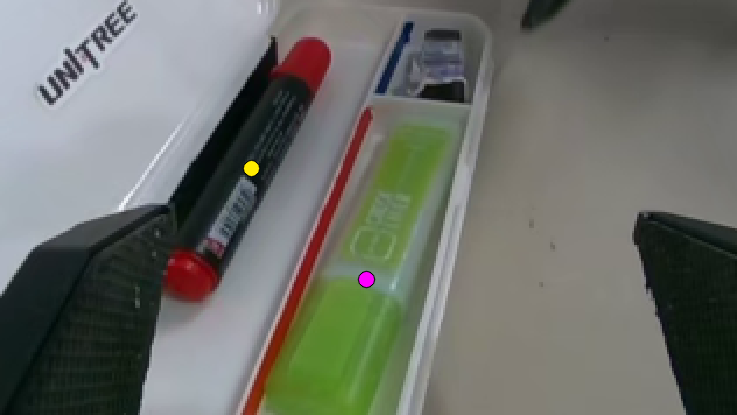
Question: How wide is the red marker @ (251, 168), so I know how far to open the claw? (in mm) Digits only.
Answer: 17

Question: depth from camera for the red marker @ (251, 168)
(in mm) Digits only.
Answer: 222

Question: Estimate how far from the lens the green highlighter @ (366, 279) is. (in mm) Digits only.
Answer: 194

